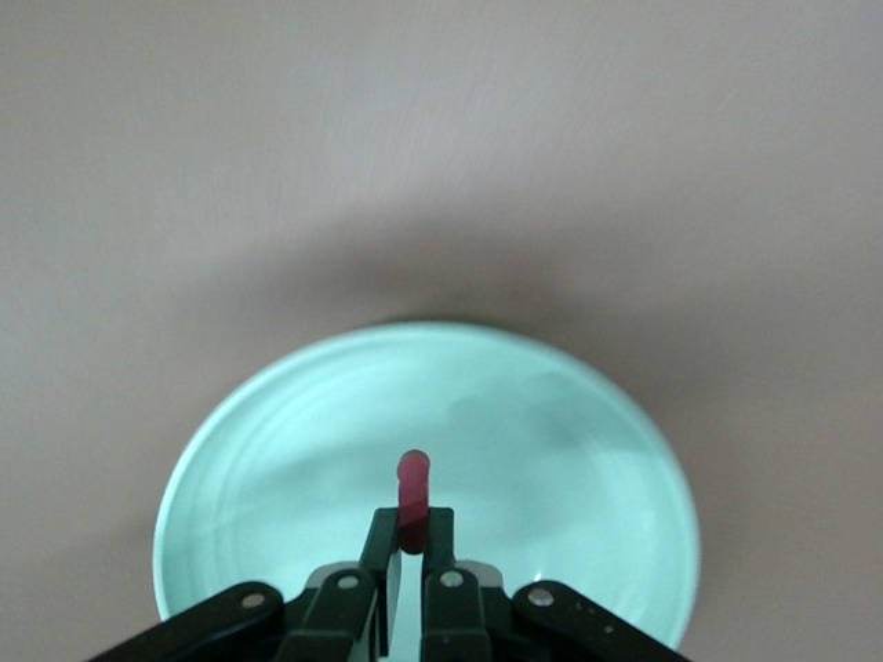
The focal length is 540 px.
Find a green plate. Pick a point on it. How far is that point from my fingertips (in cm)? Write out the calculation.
Where the fingertips would meet: at (412, 539), depth ≈ 16.4 cm
Green plate: at (566, 488), depth ≈ 20.4 cm
Ahead = object depth − fingertip depth = 20.4 − 16.4 = 4.0 cm
Right of the fingertips ≈ 5.6 cm
Down from the fingertips ≈ -0.4 cm
Straight-line distance = √(ahead² + right² + down²) = √(4.0² + 5.6² + (-0.4)²) = 6.9 cm
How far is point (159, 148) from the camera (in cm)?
18.0
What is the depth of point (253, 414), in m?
0.187
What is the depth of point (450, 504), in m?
0.207
